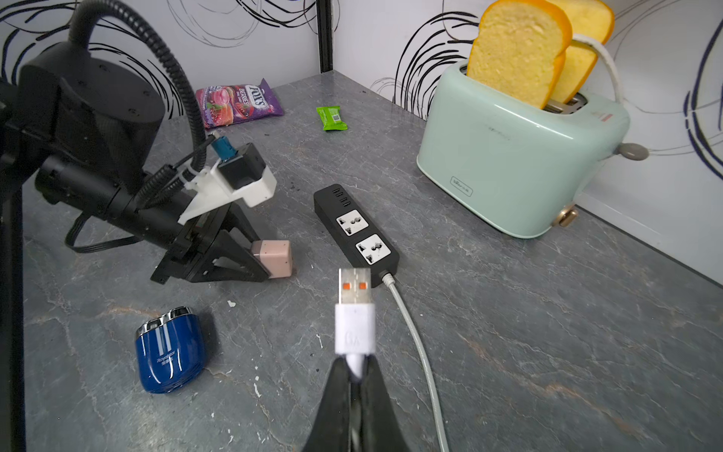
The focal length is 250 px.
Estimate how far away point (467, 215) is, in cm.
40.8
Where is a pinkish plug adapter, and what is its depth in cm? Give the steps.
Pixel: (274, 258)
Endpoints: (272, 240), (272, 278)
Span in the image = 278 - 240 = 38 px
Real span ≈ 4.5 cm
Depth = focal length × real span / span in the image = 250 × 4.5 / 38 = 29.6 cm
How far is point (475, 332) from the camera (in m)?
0.29
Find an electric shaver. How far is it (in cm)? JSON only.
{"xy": [170, 352], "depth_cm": 24.1}
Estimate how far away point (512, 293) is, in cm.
32.6
